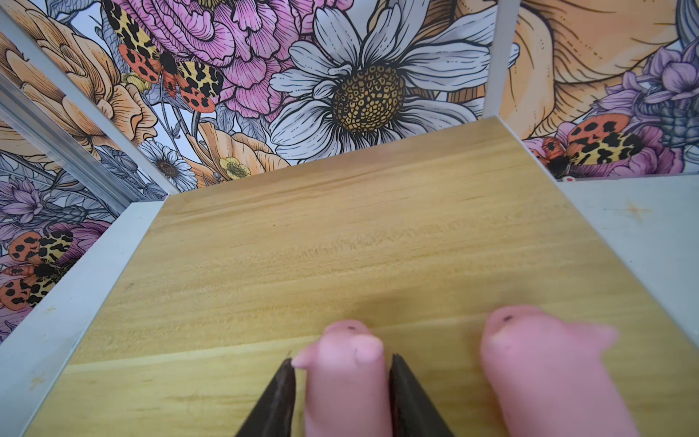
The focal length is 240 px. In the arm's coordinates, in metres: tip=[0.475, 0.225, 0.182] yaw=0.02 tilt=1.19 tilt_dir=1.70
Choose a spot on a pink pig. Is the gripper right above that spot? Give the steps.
Pink pig: at (348, 404)
Where the gripper would land: (340, 370)
Error right in the image ~ 0.005 m
Error up in the image ~ -0.011 m
Image right, in the arm's axes = (cos(yaw), sin(yaw)) = (cos(0.02), sin(0.02)) = (1.000, 0.020)
Image up, in the arm's axes = (-sin(yaw), cos(yaw)) = (-0.020, 1.000)
Move = error right * image right + error up * image up = 0.005 * (1.000, 0.020) + (-0.011) * (-0.020, 1.000) = (0.005, -0.011) m
Goal = tip + move = (0.475, 0.225) + (0.005, -0.011) = (0.480, 0.214) m
Distance to move = sqrt(0.005**2 + (-0.011)**2) = 0.012 m
Lined up (within 0.02 m)? 0.012 < 0.02, so yes
